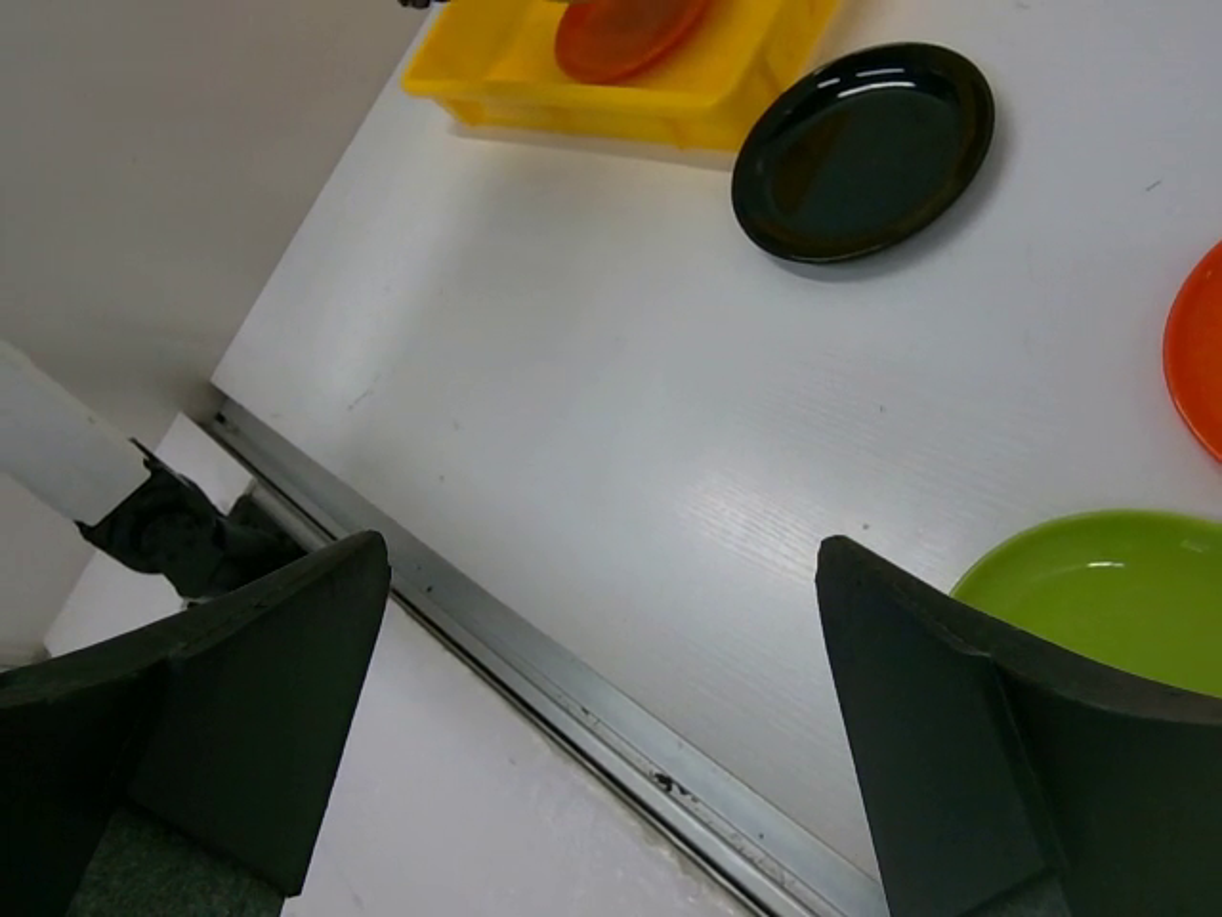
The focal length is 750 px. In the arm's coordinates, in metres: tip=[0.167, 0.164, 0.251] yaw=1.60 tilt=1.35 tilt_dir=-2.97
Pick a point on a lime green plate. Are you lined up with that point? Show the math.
Lime green plate: pixel (1117, 583)
Spot straight below the gripper: (903, 691)
Gap right in the image ~ 0.090 m
Gap up in the image ~ 0.034 m
Image right, in the arm's axes = (cos(yaw), sin(yaw)) = (cos(1.60), sin(1.60)) = (-0.029, 1.000)
Image up, in the arm's axes = (-sin(yaw), cos(yaw)) = (-1.000, -0.029)
Move = gap right * image right + gap up * image up = 0.090 * (-0.029, 1.000) + 0.034 * (-1.000, -0.029) = (-0.037, 0.089) m
Goal = tip + move = (0.167, 0.164) + (-0.037, 0.089) = (0.130, 0.253) m
Length of the move = sqrt((-0.037)**2 + 0.089**2) = 0.096 m
Lined up (within 0.02 m)? 0.096 >= 0.02, so no
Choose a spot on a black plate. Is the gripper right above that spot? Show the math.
Black plate: pixel (863, 153)
Spot straight below the gripper: (903, 691)
Gap right in the image ~ 0.024 m (measured parallel to the ground, though from here the point appears left of the landing spot)
Gap up in the image ~ 0.300 m
Image right, in the arm's axes = (cos(yaw), sin(yaw)) = (cos(1.60), sin(1.60)) = (-0.029, 1.000)
Image up, in the arm's axes = (-sin(yaw), cos(yaw)) = (-1.000, -0.029)
Move = gap right * image right + gap up * image up = 0.024 * (-0.029, 1.000) + 0.300 * (-1.000, -0.029) = (-0.301, 0.015) m
Goal = tip + move = (0.167, 0.164) + (-0.301, 0.015) = (-0.134, 0.179) m
Length of the move = sqrt((-0.301)**2 + 0.015**2) = 0.301 m
Lined up (within 0.02 m)? 0.301 >= 0.02, so no
